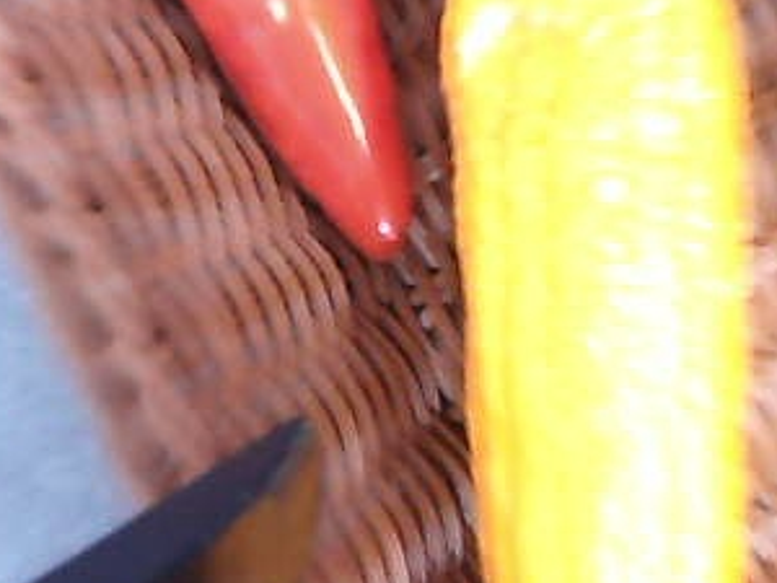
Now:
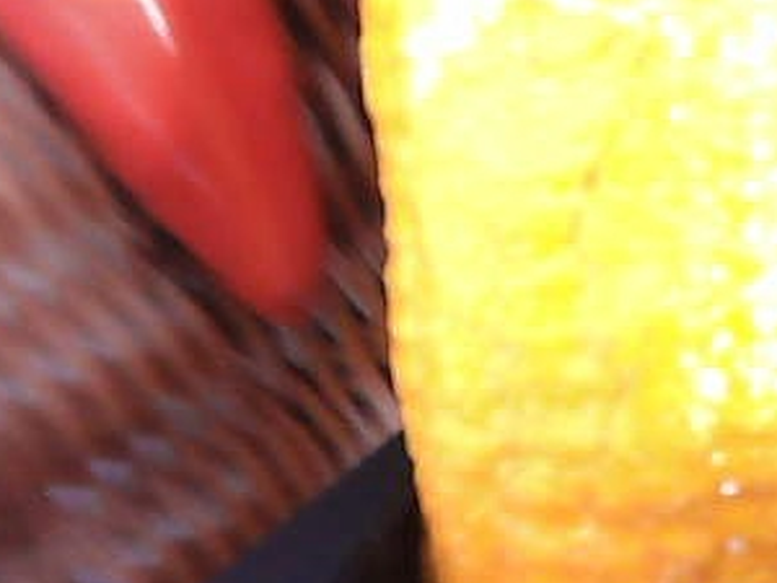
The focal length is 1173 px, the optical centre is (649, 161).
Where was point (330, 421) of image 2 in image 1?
[408, 341]
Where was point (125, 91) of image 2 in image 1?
[293, 96]
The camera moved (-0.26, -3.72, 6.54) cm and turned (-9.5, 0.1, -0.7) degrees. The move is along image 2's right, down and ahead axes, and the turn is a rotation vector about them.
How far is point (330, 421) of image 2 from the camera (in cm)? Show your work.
Match in image 1: (408, 341)
Lens distortion: small
Without the rotation = (408, 341) rotated by (9.5, -0.1, 0.7) degrees = (408, 142)
Shift in y = 142 − 421 = -279 px
Pixels from centre = 142 − 161 = -19 px
Depth = (focal length × move down − pixels from centre × move ahead) ÷ shift = (1173 × (-3.72) − (-19) × 6.54) ÷ (-279) = (-4363.56 − (-124.26)) ÷ (-279) = -4239.3 ÷ (-279) = 15.2 cm
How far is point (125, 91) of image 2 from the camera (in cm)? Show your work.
Match in image 1: (293, 96)
Lens distortion: small
Without the rotation = (293, 96) rotated by (9.5, -0.1, 0.7) degrees = (284, -107)
Shift in y = -107 − 91 = -198 px
Pixels from centre = -107 − 161 = -268 px
Depth = (focal length × move down − pixels from centre × move ahead) ÷ shift = (1173 × (-3.72) − (-268) × 6.54) ÷ (-198) = (-4363.56 − (-1752.72)) ÷ (-198) = -2610.84 ÷ (-198) = 13.2 cm
